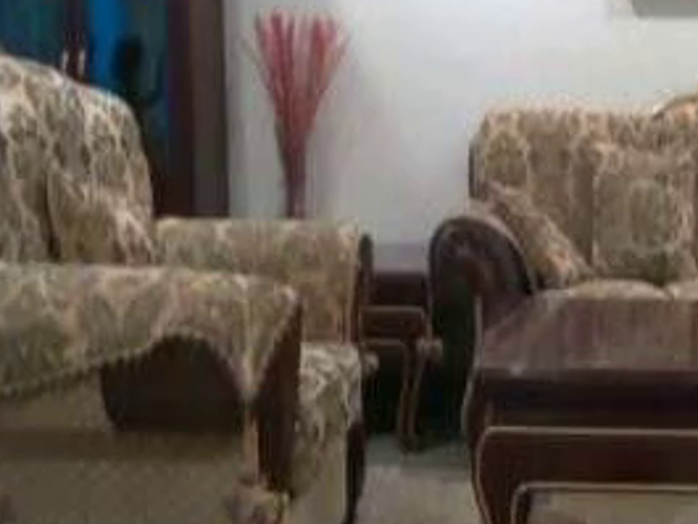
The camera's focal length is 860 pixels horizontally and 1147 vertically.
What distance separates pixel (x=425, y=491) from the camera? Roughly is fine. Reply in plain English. Pixel (x=425, y=491) has a depth from the camera of 2.71 meters.
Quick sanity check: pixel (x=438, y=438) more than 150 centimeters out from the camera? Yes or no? Yes
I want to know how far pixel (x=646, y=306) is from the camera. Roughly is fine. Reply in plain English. The z-distance from the camera to pixel (x=646, y=306) is 2.37 meters.
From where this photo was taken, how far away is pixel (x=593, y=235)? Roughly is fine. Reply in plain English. From the lens, pixel (x=593, y=235) is about 3.24 meters away.
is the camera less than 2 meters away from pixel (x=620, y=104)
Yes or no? No
